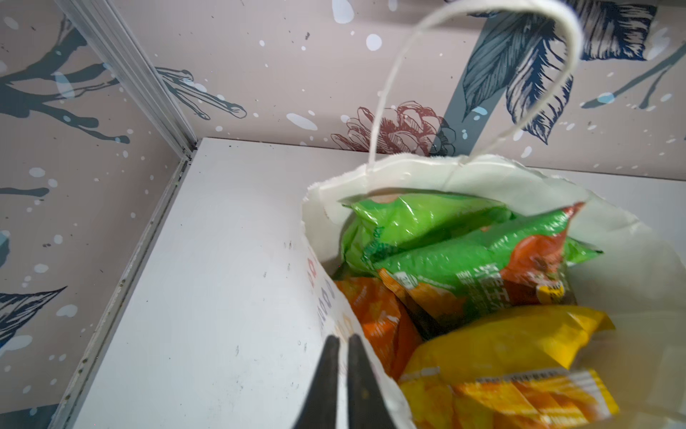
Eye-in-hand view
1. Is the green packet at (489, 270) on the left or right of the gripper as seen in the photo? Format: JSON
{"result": "right"}
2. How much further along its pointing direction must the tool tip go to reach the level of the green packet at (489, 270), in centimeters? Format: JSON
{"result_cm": 7.2}
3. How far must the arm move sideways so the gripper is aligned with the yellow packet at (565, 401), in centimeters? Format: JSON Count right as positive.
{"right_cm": 10.0}
